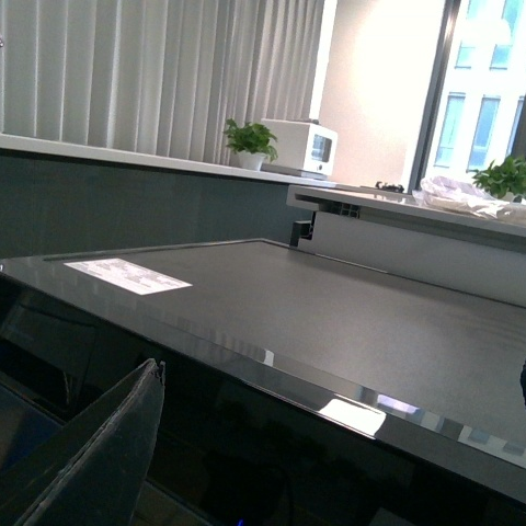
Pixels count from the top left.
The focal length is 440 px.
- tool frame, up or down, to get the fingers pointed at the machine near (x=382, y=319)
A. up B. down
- B.
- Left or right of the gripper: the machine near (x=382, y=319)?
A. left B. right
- B.
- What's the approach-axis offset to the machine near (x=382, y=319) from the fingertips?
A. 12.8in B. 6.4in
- A.
